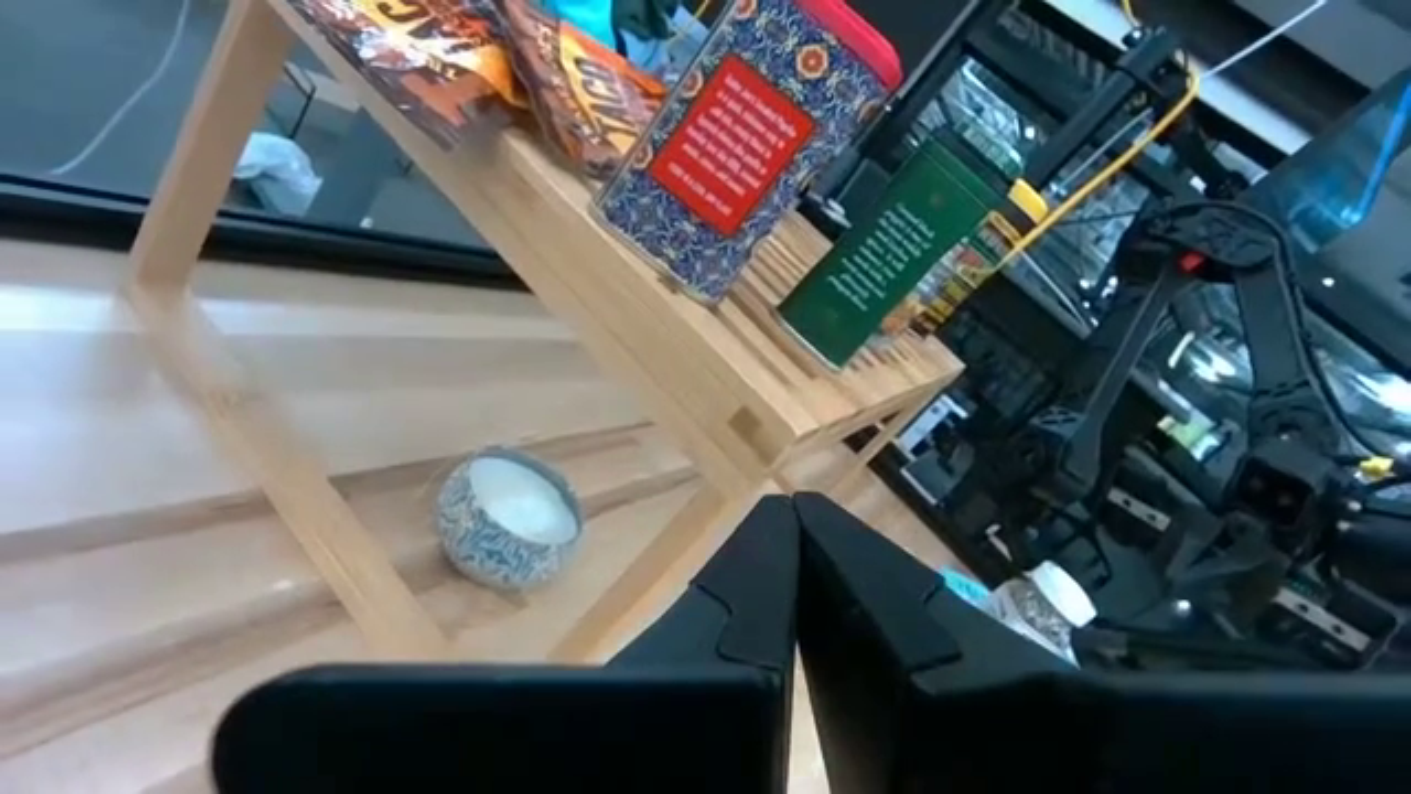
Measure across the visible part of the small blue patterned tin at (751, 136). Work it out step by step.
Real span ≈ 4.2 cm
Endpoints: (683, 80), (805, 182)
Span in pixels = √((805 − 683)² + (182 − 80)²) = 159 px
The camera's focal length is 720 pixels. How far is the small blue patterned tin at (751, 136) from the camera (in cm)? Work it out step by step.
Distance = focal length × real span / span in pixels = 720 × 4.2 / 159 = 19.0 cm
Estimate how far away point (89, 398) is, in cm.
25.6
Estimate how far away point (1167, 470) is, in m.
0.543
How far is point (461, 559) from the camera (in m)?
0.297
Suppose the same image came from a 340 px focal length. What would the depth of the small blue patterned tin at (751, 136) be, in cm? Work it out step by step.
Distance = focal length × real span / span in pixels = 340 × 4.2 / 159 = 9.0 cm
